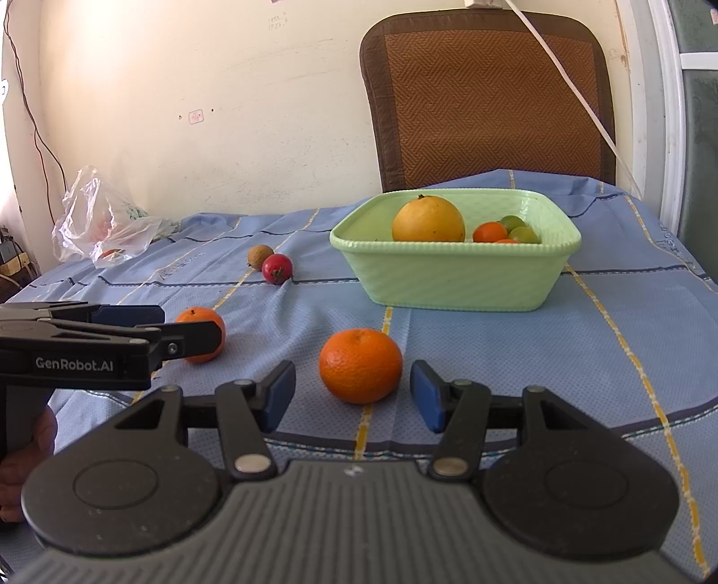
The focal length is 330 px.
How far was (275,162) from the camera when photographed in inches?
20.71

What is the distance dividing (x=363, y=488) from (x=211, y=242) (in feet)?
1.594

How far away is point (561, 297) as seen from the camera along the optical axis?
0.210 m

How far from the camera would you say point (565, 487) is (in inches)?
1.72

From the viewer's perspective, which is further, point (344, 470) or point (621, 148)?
point (621, 148)

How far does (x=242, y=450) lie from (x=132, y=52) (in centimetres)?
77.8

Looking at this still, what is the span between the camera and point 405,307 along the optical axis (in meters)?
0.232

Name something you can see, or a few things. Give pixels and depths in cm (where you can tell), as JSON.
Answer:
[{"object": "clear plastic bag", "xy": [103, 220]}, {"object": "pale green basket", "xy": [448, 279], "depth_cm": 20.1}]

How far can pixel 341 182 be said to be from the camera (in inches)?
20.53

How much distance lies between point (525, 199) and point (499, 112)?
19.7 cm

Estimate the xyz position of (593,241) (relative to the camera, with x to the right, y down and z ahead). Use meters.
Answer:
(0.254, -0.048, 0.279)

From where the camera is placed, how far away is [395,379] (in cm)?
15.3

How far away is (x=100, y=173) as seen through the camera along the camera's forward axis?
60.4cm

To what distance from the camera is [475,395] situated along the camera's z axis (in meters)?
0.083

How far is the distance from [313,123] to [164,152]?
0.321m

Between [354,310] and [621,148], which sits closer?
[354,310]

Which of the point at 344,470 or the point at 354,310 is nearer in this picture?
the point at 344,470

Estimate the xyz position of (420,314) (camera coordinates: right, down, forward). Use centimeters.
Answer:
(4.7, 1.8, 22.3)
